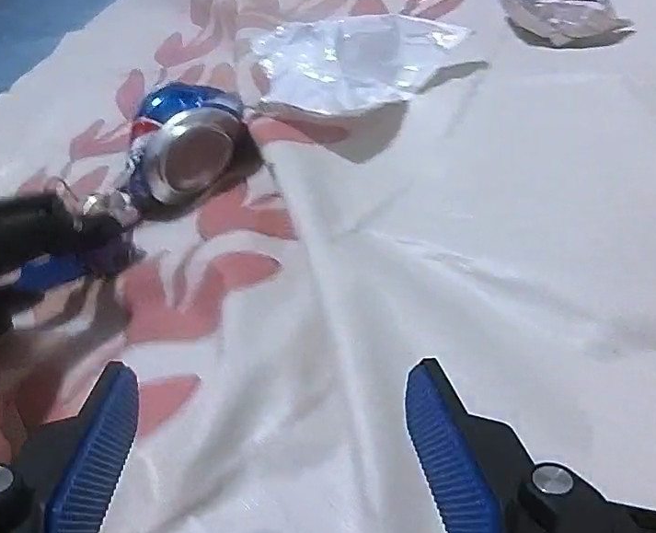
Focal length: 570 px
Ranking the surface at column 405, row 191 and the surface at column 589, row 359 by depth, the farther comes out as the surface at column 405, row 191.
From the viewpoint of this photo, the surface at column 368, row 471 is 0.165 meters away.
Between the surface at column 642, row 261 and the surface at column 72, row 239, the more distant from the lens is the surface at column 72, row 239.
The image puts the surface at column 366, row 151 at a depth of 0.288 meters.
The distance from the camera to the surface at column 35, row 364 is 0.252 meters.
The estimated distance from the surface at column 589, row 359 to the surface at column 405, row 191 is 0.117 meters.
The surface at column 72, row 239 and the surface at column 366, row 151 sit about 0.154 meters from each other.
